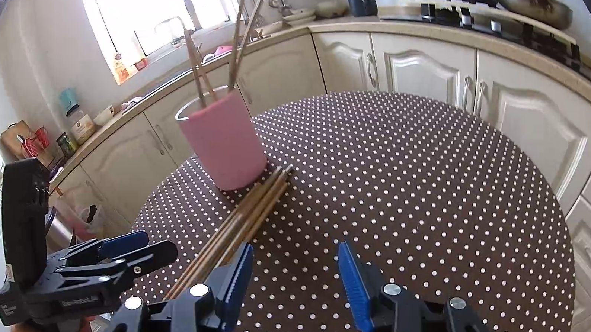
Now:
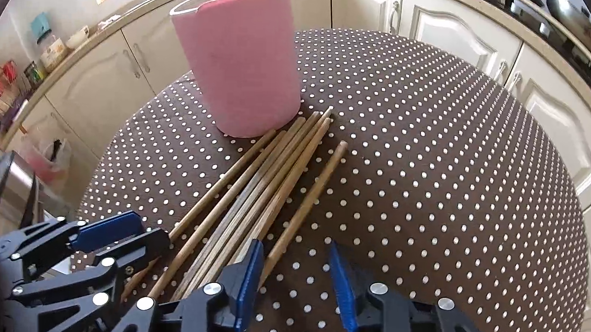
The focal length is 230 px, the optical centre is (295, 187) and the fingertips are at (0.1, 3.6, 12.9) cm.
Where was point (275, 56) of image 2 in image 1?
[241, 138]
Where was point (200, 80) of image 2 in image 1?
[198, 155]
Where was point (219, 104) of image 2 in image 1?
[213, 170]
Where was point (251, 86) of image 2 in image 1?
[226, 157]
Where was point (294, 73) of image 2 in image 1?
[258, 146]
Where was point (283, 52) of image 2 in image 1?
[246, 135]
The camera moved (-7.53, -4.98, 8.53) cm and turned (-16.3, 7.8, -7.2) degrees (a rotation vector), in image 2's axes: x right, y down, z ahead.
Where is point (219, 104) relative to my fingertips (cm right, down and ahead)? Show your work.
In image 1: (213, 170)
Lens distortion: small
With the camera's turn undone = (213, 170) rotated by (16.3, -7.8, 7.2) degrees = (175, 83)
Parallax in x = 175 - 219 = -44 px
Pixels from centre = 175 - 295 = -120 px
Depth = (focal length * move right - pixels from centre * move ahead) / parallax = (230 * (-7.53) - (-120) * 8.53) / (-44) = (-1731.9 - (-1023.6)) / (-44) = -708.3 / (-44) = 16.1 cm
Right of the camera: about -5.9 cm
Down from the camera: about -6.4 cm
Offset = (right, down, depth) - fingertips = (-5.9, -6.4, 16.1) - (0.1, 3.6, 12.9) = (-6.0, -10.0, 3.2) cm
Would closing now pinch that exact spot? no
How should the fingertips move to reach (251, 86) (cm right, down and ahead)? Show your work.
In image 1: (226, 157)
Lens distortion: small
With the camera's turn undone = (226, 157) rotated by (16.3, -7.8, 7.2) degrees = (191, 70)
Parallax in x = 191 - 251 = -60 px
Pixels from centre = 191 - 295 = -104 px
Depth = (focal length * move right - pixels from centre * move ahead) / parallax = (230 * (-7.53) - (-104) * 8.53) / (-60) = (-1731.9 - (-887.12)) / (-60) = -844.78 / (-60) = 14.1 cm
Right of the camera: about -3.0 cm
Down from the camera: about -6.8 cm
Offset = (right, down, depth) - fingertips = (-3.0, -6.8, 14.1) - (0.1, 3.6, 12.9) = (-3.1, -10.4, 1.2) cm
Would closing now pinch that exact spot? no
